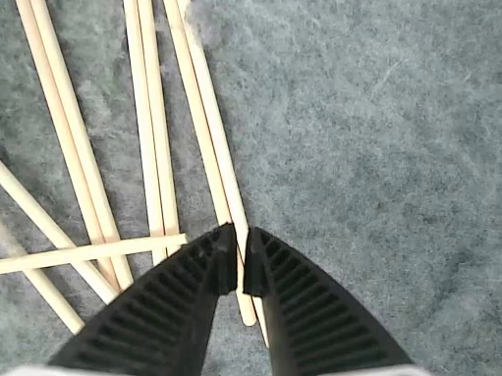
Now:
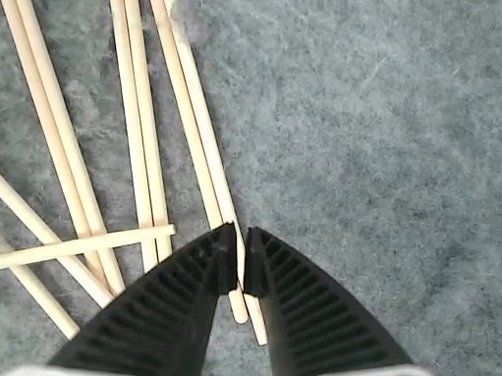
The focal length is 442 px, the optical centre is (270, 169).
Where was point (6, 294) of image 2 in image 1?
[15, 292]
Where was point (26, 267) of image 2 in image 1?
[37, 269]
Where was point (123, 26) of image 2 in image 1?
[136, 26]
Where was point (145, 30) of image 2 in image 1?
[159, 32]
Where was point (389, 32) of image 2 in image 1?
[401, 37]
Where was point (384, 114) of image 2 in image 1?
[395, 118]
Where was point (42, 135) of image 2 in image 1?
[55, 135]
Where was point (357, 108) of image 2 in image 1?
[368, 112]
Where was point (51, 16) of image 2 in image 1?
[64, 16]
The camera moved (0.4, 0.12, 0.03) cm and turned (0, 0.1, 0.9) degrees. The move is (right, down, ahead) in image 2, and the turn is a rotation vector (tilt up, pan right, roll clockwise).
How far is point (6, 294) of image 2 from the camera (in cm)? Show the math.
Same point in image 1: (15, 292)
Lens distortion: small
Corrected for the turn = (15, 292) rotated by (0, -0.1, -0.9) degrees = (16, 296)
Parallax in x = 16 - 6 = 10 px
Pixels from centre = 16 - 270 = -254 px
Depth = (focal length · move right - pixels from centre · move ahead) / parallax = (442 · 0.4 - (-254) · 0.03) / 10 = (176.8 - (-7.62)) / 10 = 184.42 / 10 = 18.4 cm
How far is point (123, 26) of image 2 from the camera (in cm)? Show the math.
Same point in image 1: (136, 26)
Lens distortion: small
Corrected for the turn = (136, 26) rotated by (0, -0.1, -0.9) degrees = (133, 28)
Parallax in x = 133 - 123 = 10 px
Pixels from centre = 133 - 270 = -137 px
Depth = (focal length · move right - pixels from centre · move ahead) / parallax = (442 · 0.4 - (-137) · 0.03) / 10 = (176.8 - (-4.11)) / 10 = 180.91 / 10 = 18.1 cm
